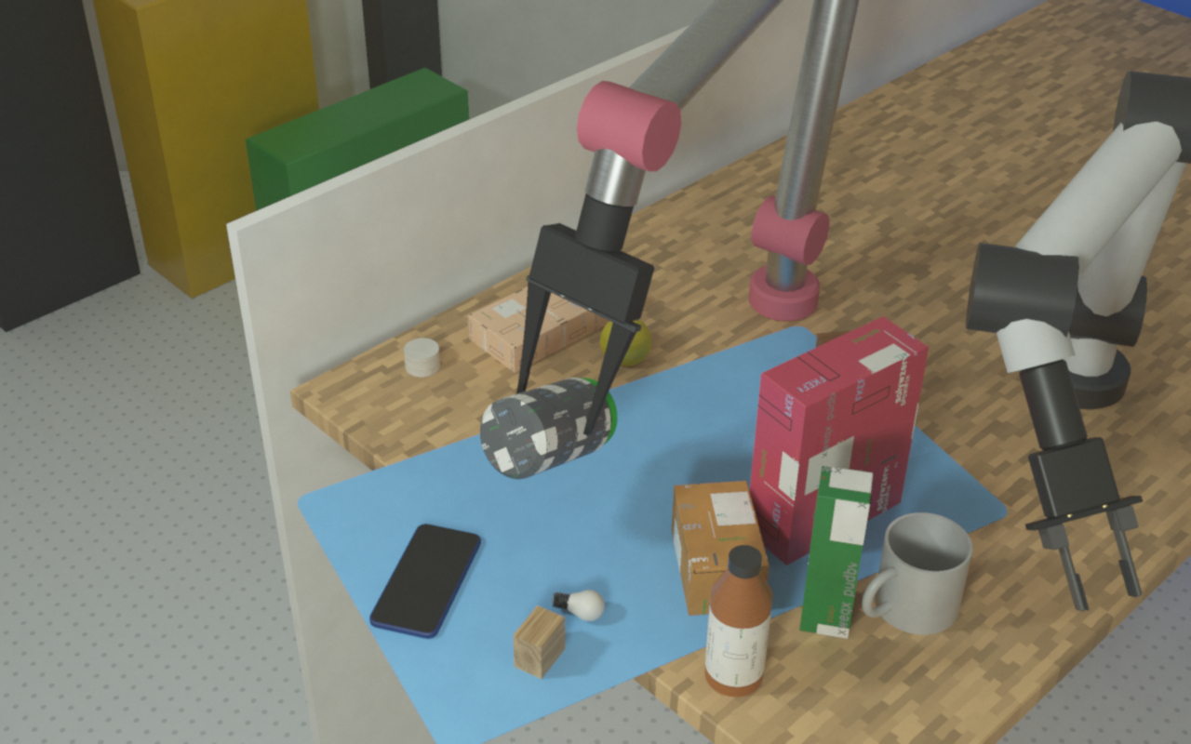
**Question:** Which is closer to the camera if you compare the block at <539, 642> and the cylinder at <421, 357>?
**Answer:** block

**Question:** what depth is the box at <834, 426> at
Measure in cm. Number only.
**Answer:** 148

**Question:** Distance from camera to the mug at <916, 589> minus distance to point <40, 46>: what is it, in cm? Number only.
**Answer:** -173

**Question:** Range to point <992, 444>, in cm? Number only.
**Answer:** 172

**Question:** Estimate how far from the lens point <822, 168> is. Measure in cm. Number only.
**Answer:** 181

